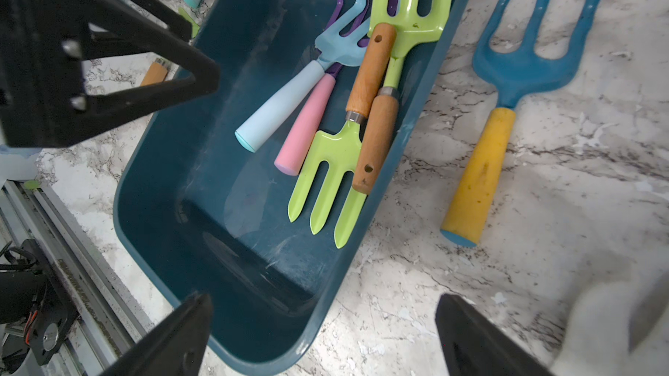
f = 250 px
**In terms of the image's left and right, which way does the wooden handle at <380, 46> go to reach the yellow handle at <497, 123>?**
right

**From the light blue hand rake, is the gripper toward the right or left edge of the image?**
right

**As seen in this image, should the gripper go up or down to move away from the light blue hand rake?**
down

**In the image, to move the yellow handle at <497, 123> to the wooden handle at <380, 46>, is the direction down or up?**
up

